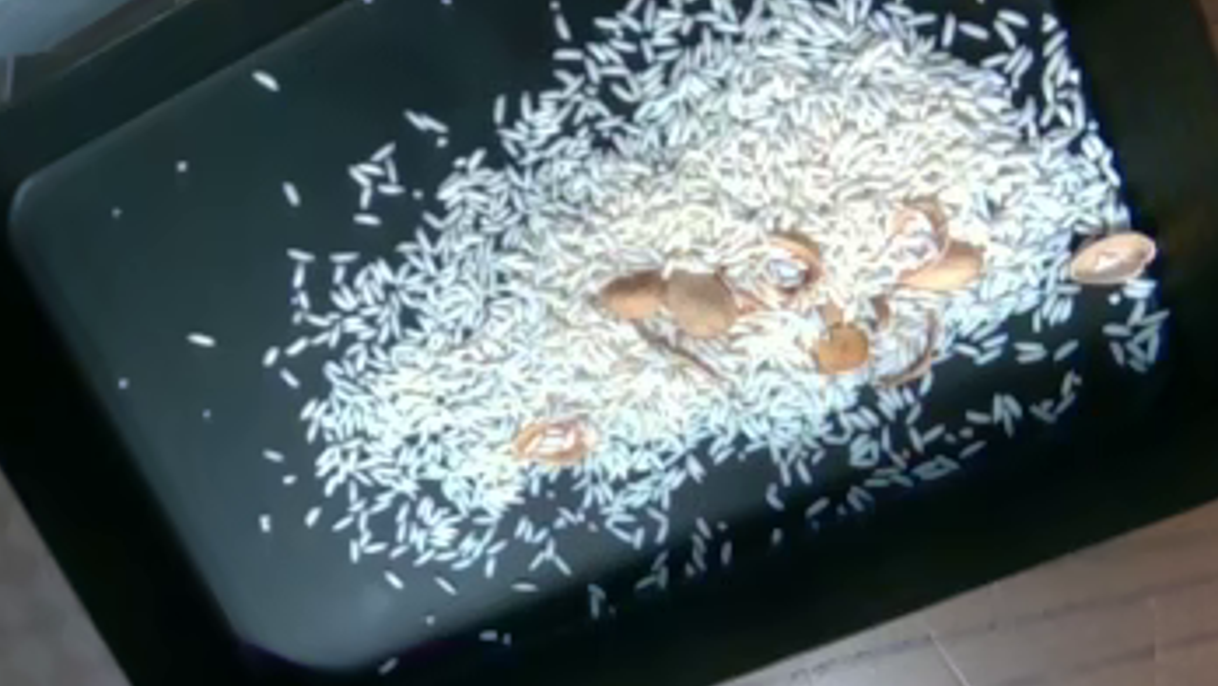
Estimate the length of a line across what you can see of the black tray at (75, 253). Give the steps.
Actual size ≈ 27.0 cm
Edge pixels: (4, 470), (1203, 28)
Size in pixels = √((1203 - 4)² + (470 - 28)²) = 1278 px
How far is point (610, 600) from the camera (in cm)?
30.0
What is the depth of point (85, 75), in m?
0.264
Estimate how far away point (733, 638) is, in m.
0.281
